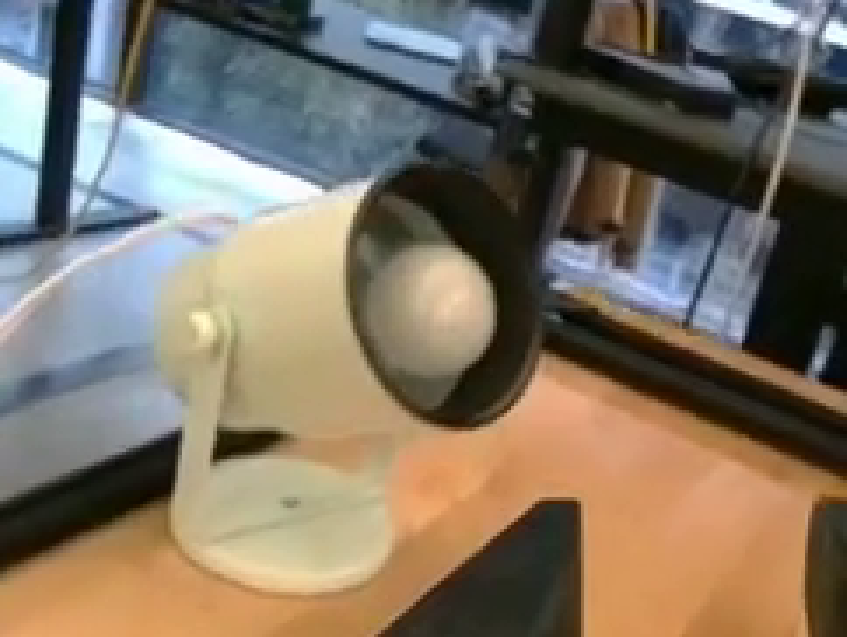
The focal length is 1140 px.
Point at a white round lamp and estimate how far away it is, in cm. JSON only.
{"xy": [351, 320], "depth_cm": 42.6}
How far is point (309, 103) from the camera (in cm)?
327.8
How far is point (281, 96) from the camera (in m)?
3.297
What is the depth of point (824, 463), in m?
0.788
